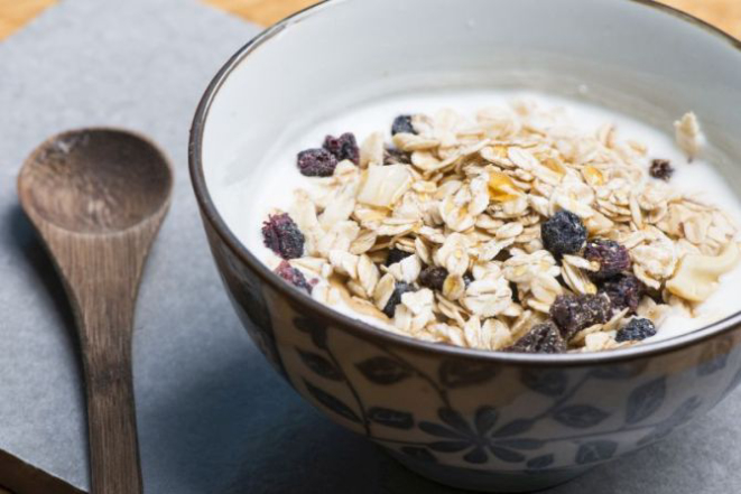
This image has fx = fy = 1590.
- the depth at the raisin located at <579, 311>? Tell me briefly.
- 0.309 m.
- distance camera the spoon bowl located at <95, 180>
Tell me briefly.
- That's 0.412 m.
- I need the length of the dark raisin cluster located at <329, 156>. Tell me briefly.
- 0.014 m end to end.
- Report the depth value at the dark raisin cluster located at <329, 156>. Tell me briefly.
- 0.355 m.
